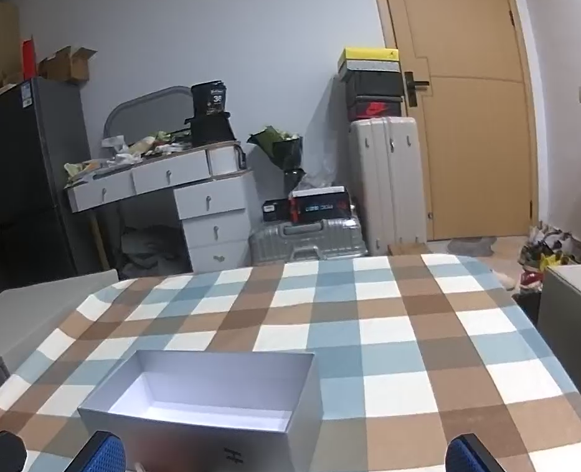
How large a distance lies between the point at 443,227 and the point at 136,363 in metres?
2.21

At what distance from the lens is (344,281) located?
24.11 inches

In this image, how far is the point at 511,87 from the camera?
6.541 feet

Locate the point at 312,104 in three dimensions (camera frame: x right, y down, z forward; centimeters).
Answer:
(12.6, -76.3, 212.6)

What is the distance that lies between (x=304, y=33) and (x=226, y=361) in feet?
7.05

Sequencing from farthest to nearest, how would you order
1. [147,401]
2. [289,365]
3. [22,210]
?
[22,210], [147,401], [289,365]

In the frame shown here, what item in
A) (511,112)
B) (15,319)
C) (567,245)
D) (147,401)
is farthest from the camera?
(511,112)

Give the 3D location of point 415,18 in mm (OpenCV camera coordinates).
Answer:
(717, -1343, 1956)

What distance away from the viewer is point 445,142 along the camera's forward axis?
2.13 m

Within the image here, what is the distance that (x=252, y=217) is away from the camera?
1889 mm

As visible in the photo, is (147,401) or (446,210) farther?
(446,210)

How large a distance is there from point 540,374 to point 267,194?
1.96m

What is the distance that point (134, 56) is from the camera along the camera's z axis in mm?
2084

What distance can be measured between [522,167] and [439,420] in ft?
7.74

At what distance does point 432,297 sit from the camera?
0.51 metres

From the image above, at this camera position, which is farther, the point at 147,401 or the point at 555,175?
the point at 555,175

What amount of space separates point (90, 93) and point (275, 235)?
5.453ft

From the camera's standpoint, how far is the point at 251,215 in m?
1.89

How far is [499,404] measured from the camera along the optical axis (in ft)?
0.90

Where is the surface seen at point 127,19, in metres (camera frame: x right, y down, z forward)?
(-1.000, -1.451, 2.024)

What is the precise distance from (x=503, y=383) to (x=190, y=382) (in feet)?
0.98

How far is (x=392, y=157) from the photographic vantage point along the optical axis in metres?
1.67

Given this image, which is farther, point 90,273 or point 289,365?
point 90,273
